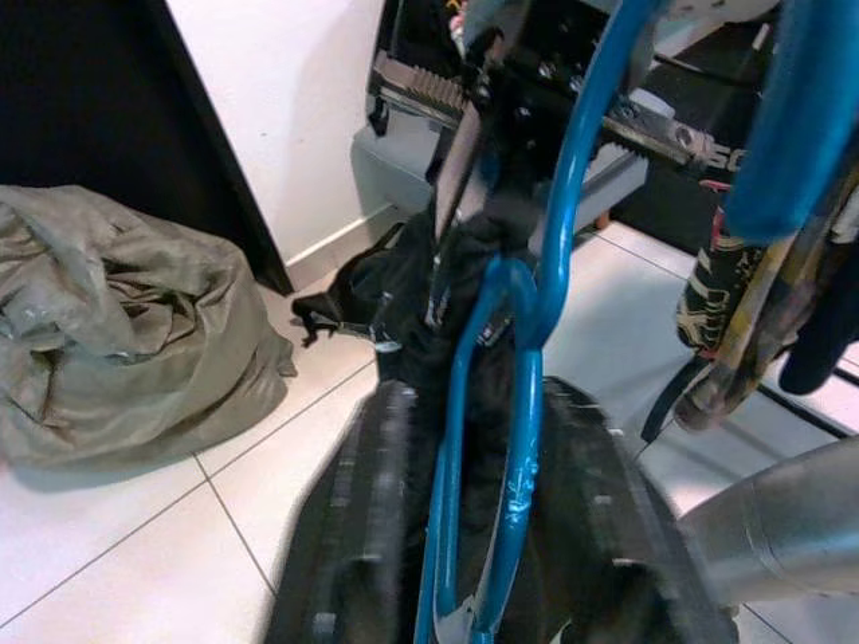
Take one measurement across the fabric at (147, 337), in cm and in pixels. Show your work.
True size ≈ 45.3 cm
Edge pixels: (147, 218), (147, 459)
Size in pixels = 459 − 218 = 241 px
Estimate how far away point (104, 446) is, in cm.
95.6
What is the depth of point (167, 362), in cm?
94.5
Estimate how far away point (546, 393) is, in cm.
8.4
